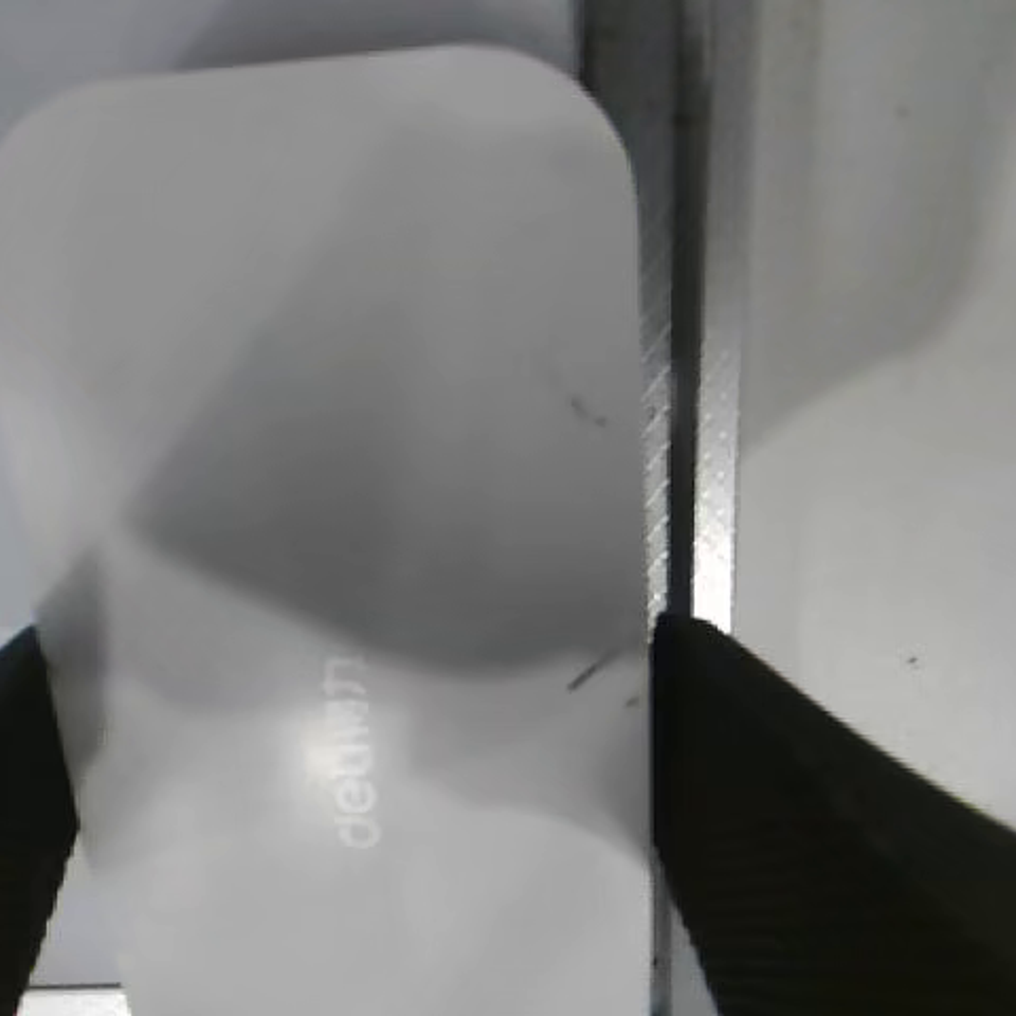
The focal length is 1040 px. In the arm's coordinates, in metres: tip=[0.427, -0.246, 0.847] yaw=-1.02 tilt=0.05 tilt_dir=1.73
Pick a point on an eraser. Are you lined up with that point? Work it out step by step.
Eraser: pixel (324, 532)
Where the gripper would land: (363, 687)
Error right in the image ≈ -0.003 m
Error up in the image ≈ 0.025 m
Image right, in the arm's axes = (cos(yaw), sin(yaw)) = (cos(-1.02), sin(-1.02)) = (0.523, -0.852)
Image up, in the arm's axes = (-sin(yaw), cos(yaw)) = (0.852, 0.523)
Move = error right × image right + error up × image up = -0.003 × (0.523, -0.852) + 0.025 × (0.852, 0.523) = (0.020, 0.016) m
Goal = tip + move = (0.427, -0.246) + (0.020, 0.016) = (0.447, -0.230) m
Length of the move = √(0.020² + 0.016²) = 0.026 m
Lined up (within 0.02 m)? 0.026 ≥ 0.02, so no
